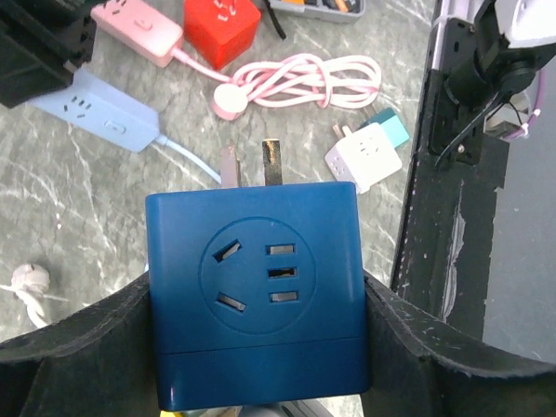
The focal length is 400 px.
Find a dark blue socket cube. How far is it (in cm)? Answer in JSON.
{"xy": [257, 256], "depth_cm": 10.7}
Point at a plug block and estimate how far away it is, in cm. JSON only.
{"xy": [220, 20], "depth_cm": 41.5}
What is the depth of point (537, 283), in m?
0.50
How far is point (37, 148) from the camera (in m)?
0.41
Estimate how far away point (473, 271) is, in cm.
48.6
